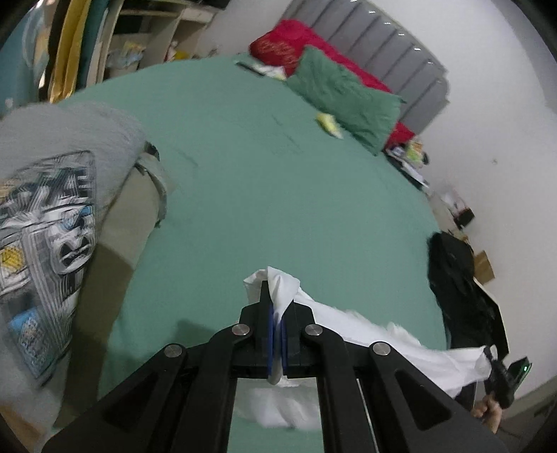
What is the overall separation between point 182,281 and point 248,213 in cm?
15.2

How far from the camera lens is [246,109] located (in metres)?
0.549

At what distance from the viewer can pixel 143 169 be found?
0.628ft

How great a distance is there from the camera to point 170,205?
269mm

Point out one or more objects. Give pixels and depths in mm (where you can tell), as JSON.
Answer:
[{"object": "green bed", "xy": [278, 195], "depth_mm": 401}, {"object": "large white garment", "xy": [383, 337]}]

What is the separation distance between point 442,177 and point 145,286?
2475 millimetres

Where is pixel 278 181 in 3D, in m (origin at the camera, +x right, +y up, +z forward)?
(0.000, 0.090, 0.427)

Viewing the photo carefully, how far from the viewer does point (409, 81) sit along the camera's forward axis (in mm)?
1202

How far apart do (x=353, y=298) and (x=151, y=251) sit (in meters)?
0.318

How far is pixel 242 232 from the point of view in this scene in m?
0.311

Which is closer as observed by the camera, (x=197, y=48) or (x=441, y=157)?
(x=197, y=48)

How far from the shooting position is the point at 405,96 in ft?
4.270

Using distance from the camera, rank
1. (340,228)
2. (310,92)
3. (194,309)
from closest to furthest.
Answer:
(194,309) < (340,228) < (310,92)

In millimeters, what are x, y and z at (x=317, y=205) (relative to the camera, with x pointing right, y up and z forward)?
(80, 43, 449)

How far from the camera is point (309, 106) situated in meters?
0.909

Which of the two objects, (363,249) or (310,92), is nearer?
(363,249)

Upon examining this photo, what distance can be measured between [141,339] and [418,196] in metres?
1.366

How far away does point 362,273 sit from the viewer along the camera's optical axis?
403 mm
